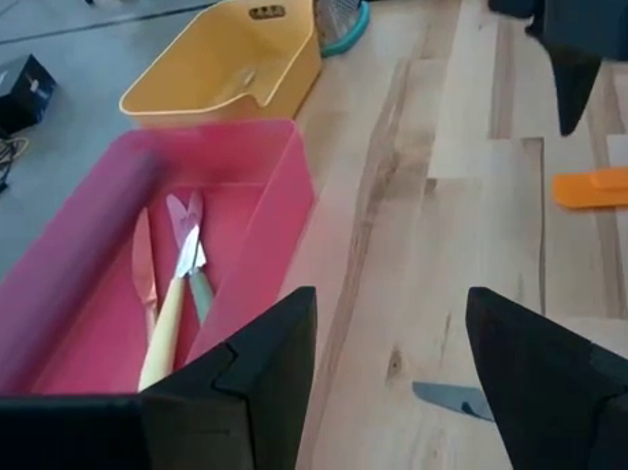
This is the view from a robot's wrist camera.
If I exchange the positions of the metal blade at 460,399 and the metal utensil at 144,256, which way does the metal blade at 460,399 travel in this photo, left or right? left
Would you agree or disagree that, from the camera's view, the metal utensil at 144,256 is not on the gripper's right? agree
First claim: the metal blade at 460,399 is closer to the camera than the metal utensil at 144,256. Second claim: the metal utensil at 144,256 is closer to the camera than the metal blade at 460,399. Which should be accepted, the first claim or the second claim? the first claim
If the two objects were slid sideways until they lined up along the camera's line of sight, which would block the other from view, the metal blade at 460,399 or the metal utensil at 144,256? the metal blade
